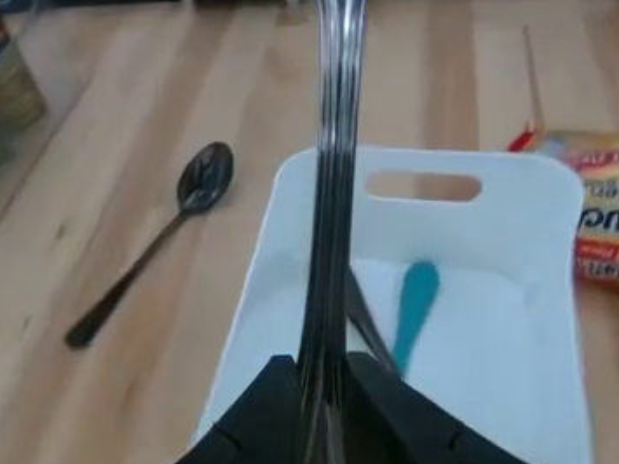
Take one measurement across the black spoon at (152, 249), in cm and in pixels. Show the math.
Real size ≈ 16.6 cm
Opposite edges: (79, 347), (229, 148)
Size in the image = √((229 - 79)² + (347 - 148)²) = 249 px
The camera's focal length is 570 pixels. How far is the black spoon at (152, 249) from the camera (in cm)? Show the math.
Depth = focal length · real size / size in the image = 570 · 16.6 / 249 = 38.0 cm
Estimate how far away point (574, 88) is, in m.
0.421
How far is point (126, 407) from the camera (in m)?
0.305
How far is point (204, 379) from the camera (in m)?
0.309
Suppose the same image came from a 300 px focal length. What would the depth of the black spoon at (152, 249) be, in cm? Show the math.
Depth = focal length · real size / size in the image = 300 · 16.6 / 249 = 20.0 cm
